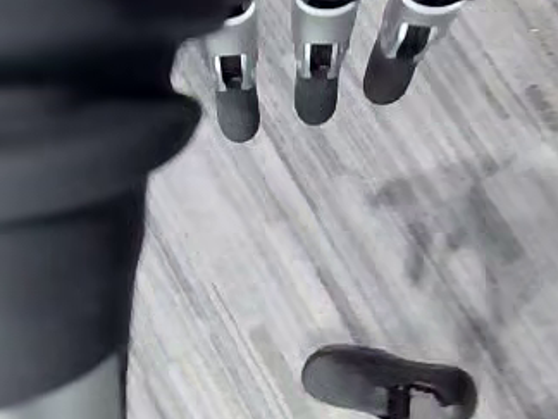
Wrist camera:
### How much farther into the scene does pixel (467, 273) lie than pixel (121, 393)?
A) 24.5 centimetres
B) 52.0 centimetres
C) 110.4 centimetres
B)

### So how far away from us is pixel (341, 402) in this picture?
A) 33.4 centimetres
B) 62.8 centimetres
B)

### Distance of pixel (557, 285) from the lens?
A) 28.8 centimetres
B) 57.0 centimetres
B)

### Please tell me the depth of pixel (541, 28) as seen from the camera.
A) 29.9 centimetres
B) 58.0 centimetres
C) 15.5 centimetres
B)

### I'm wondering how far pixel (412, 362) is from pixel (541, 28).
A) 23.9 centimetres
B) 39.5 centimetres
B)

